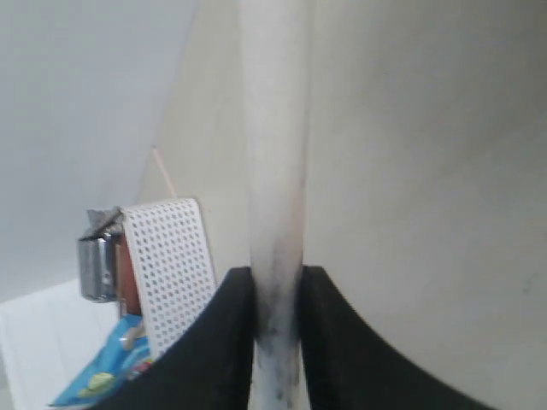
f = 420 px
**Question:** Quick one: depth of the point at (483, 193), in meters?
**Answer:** 0.220 m or so.

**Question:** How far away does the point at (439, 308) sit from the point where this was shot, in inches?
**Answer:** I'd estimate 10.0 in.

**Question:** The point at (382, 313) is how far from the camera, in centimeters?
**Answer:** That's 29.5 cm.

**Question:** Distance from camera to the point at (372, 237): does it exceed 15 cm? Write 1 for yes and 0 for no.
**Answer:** 1

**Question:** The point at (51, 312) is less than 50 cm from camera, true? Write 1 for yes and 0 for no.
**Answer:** 0

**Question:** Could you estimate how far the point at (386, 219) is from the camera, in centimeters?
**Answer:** I'd say 27.6 cm.

